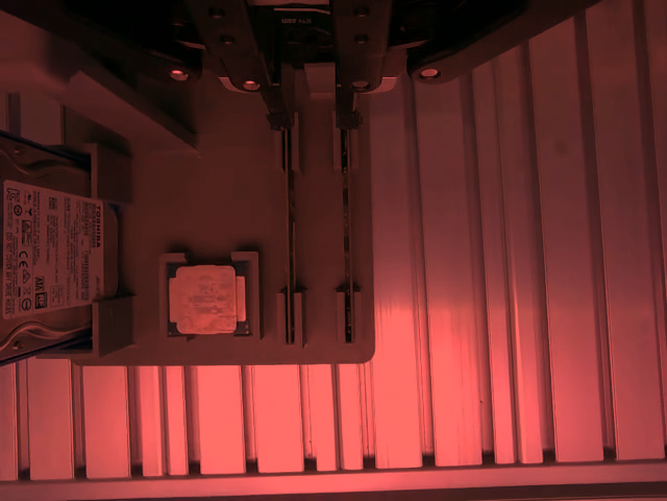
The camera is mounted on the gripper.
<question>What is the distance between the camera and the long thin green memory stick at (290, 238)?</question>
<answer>26.2 centimetres.</answer>
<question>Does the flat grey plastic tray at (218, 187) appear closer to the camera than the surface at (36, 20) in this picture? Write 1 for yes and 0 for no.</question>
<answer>0</answer>
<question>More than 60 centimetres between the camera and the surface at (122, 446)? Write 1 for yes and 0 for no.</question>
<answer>0</answer>
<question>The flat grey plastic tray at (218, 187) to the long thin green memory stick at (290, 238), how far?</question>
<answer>6.0 centimetres.</answer>
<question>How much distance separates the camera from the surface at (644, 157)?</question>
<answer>27.1 centimetres.</answer>
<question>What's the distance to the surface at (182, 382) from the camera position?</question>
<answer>27.8 centimetres.</answer>
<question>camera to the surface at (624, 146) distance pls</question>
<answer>27.2 centimetres.</answer>
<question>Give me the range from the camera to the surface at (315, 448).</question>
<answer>27.6 centimetres.</answer>
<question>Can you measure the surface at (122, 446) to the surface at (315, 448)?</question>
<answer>13.3 centimetres.</answer>
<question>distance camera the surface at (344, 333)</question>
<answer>24.5 centimetres.</answer>
